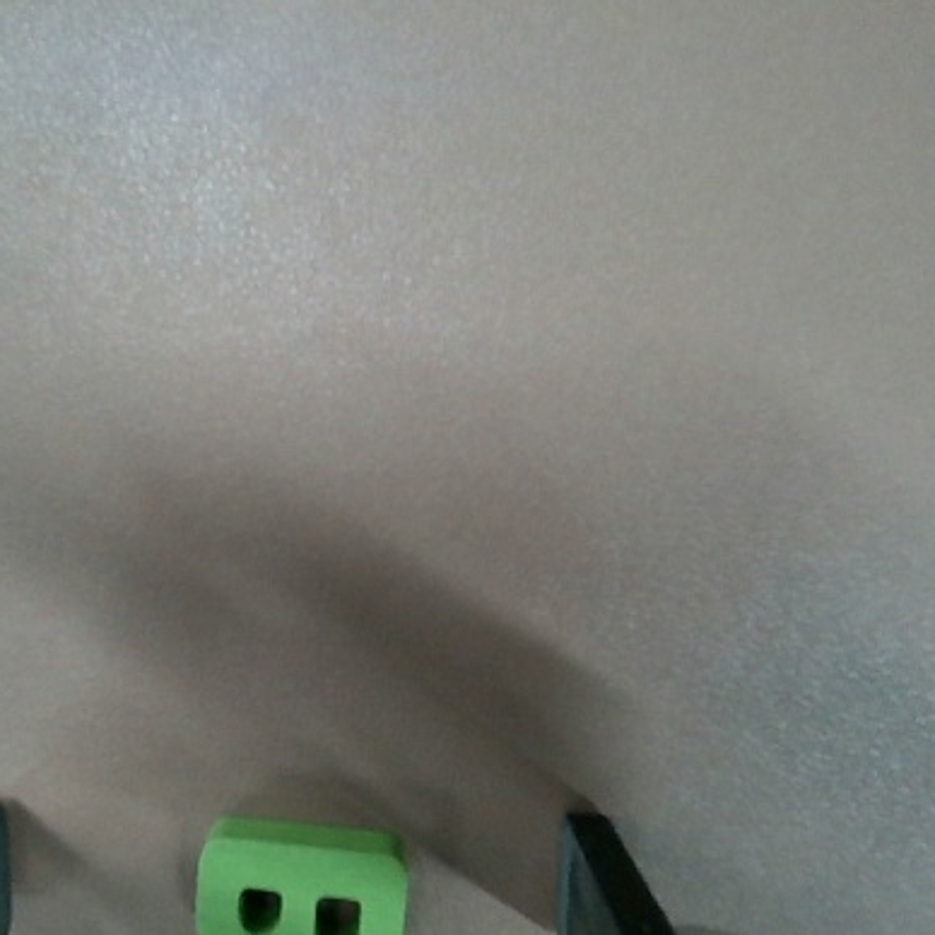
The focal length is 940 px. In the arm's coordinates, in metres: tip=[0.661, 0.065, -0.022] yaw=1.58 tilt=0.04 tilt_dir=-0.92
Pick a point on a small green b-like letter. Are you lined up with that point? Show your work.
Small green b-like letter: pixel (300, 900)
Going straight down, the gripper lands at: (284, 859)
Gap right in the picture ≈ 0.005 m
Gap up in the picture ≈ 0.008 m (measured in the arm's xy plane; from this camera angle, the point appears below the landing spot)
Picture right, in the arm's axes = (cos(yaw), sin(yaw)) = (cos(1.58), sin(1.58)) = (-0.009, 1.000)
Picture up, in the arm's axes = (-sin(yaw), cos(yaw)) = (-1.000, -0.009)
Move = gap right · picture right + gap up · picture up = 0.005 · (-0.009, 1.000) + 0.008 · (-1.000, -0.009) = (-0.008, 0.005) m
Target = tip + move = (0.661, 0.065) + (-0.008, 0.005) = (0.653, 0.070) m
Length of the move = √((-0.008)² + 0.005²) = 0.009 m
Lined up (within 0.02 m)? 0.009 < 0.02, so yes
